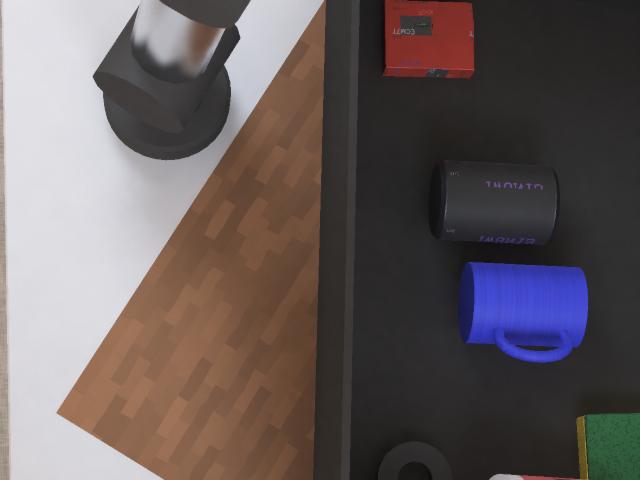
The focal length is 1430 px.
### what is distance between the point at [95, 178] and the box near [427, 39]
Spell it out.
one foot

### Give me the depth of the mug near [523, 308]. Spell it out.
four feet

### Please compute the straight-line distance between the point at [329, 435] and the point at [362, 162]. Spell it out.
one foot

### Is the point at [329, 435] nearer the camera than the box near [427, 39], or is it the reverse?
the point at [329, 435]

